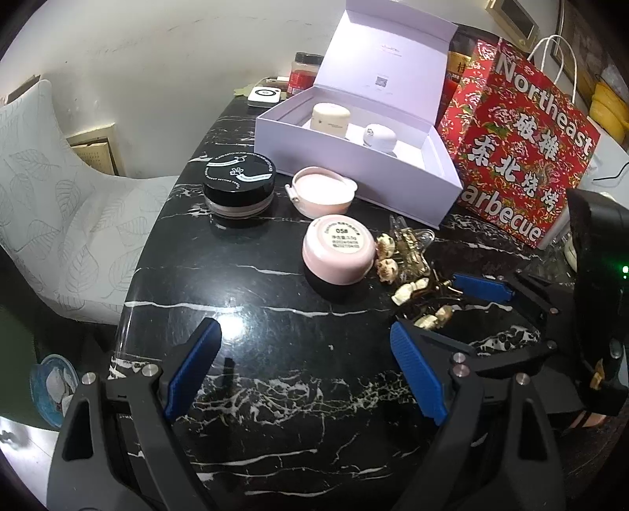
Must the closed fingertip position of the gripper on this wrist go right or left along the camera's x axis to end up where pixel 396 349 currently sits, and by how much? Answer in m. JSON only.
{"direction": "right", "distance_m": 0.044}

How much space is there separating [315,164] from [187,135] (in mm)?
571

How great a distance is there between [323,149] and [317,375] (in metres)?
0.195

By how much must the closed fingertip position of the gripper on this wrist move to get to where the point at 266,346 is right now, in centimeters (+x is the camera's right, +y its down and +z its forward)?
(-2.5, 2.4, 1.0)

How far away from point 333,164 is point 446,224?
0.153m

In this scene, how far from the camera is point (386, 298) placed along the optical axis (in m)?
0.177

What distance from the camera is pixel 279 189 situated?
0.236 metres

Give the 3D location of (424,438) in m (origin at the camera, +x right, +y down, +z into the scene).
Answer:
(0.078, 0.123, 0.110)

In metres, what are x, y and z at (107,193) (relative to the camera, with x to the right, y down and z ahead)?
(-0.614, -0.180, 0.542)

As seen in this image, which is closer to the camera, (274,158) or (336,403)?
(336,403)

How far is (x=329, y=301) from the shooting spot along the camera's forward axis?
16.8 centimetres

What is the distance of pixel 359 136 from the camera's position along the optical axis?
1.161 ft

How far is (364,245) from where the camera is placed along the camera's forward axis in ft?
0.529

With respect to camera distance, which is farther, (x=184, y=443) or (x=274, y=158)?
(x=274, y=158)

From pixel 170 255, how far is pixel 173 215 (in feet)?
0.152

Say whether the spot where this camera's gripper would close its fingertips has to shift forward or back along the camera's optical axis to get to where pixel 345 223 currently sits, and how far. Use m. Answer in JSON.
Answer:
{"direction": "forward", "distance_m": 0.040}

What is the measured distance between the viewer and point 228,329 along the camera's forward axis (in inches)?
5.63

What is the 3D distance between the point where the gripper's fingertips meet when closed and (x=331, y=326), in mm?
34

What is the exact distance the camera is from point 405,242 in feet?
0.597

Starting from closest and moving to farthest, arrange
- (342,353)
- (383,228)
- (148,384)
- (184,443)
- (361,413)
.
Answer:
(148,384), (184,443), (361,413), (342,353), (383,228)

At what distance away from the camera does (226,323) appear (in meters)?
0.145

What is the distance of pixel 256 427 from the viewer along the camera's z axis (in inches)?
4.24

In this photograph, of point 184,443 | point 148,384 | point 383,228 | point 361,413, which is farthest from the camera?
point 383,228

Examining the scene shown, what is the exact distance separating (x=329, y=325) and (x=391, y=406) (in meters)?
0.070

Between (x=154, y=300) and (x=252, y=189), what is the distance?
112 mm

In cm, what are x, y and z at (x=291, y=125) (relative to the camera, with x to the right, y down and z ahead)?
(-1.4, -12.1, 21.0)

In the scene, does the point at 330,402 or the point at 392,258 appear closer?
the point at 330,402
